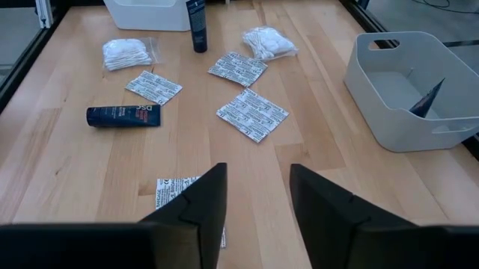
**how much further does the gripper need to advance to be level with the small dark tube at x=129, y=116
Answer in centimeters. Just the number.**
25.6

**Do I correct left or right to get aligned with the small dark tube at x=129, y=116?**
left

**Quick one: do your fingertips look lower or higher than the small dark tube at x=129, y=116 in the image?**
lower

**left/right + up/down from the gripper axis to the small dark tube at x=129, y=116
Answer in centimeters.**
left by 17.5 and down by 4.8

